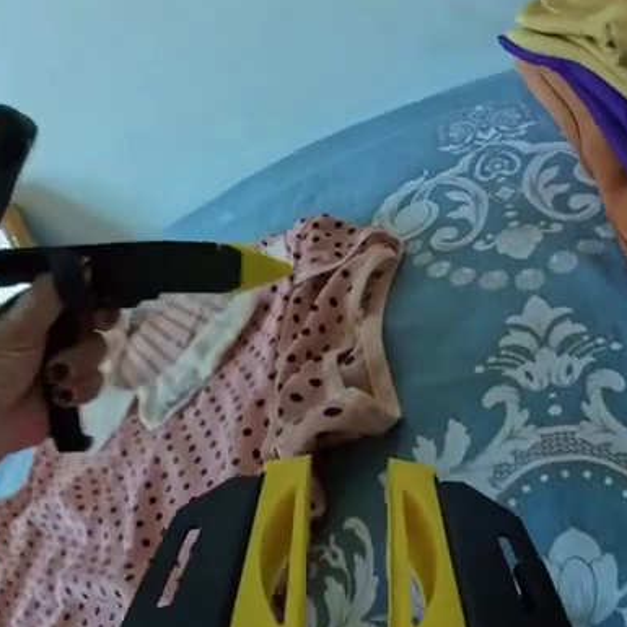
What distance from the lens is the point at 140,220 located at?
1110 mm

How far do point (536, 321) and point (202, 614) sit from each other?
277 mm

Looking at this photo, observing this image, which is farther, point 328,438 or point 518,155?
point 518,155

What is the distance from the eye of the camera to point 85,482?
0.47m

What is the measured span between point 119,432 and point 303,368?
29.9cm

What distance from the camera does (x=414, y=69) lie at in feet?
2.47

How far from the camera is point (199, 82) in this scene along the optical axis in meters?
0.86

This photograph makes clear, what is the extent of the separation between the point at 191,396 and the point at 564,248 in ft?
1.22

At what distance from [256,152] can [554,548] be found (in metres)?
0.90

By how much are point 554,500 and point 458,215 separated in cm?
30.3

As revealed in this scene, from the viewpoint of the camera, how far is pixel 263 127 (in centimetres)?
89.5

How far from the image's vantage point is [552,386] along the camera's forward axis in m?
0.24

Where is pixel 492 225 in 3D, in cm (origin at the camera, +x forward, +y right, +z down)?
(38.7, 15.1, -8.3)

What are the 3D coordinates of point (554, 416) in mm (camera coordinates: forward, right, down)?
(222, 130, 48)

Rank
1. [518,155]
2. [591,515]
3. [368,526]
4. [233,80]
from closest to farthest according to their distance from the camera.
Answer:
[591,515]
[368,526]
[518,155]
[233,80]

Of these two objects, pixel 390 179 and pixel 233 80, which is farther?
pixel 233 80

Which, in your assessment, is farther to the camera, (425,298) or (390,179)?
(390,179)

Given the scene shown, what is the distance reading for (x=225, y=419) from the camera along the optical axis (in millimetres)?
403

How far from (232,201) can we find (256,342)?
0.49 metres

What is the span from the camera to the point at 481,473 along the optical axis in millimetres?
221

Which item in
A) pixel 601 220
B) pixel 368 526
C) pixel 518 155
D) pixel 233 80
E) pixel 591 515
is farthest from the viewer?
pixel 233 80

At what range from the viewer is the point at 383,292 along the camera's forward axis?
39.4 cm

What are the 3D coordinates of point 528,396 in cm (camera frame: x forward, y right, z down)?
(24.2, 12.3, 4.2)
